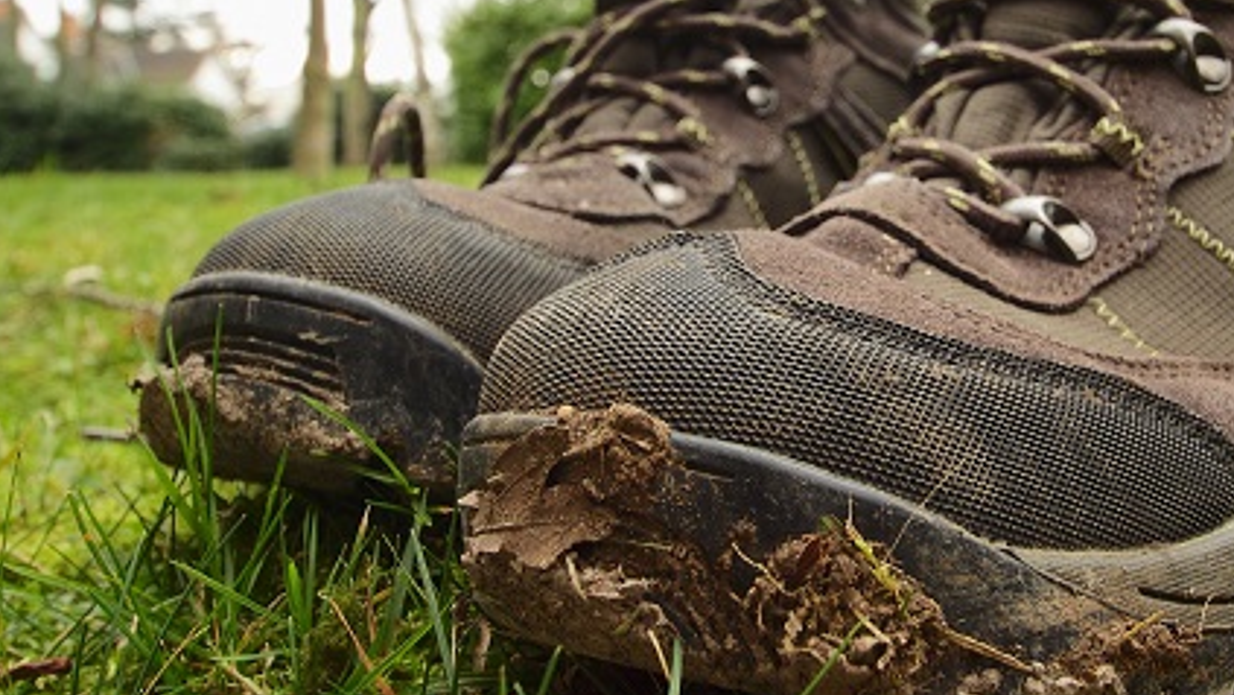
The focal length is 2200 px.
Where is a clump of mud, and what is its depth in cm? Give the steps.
Position in the image: (663, 582)
Opposite edges: (471, 494), (932, 658)
Size in pixels = sqrt((932 - 471)^2 + (658 - 494)^2) = 489 px
True size ≈ 7.2 cm
Distance from the camera = focal length * true size / size in pixels = 2200 * 7.2 / 489 = 32.4 cm
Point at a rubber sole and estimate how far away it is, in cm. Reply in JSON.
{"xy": [899, 579], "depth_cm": 32.8}
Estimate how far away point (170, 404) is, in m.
0.418
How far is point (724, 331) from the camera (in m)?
0.345
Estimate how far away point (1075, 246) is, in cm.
40.2
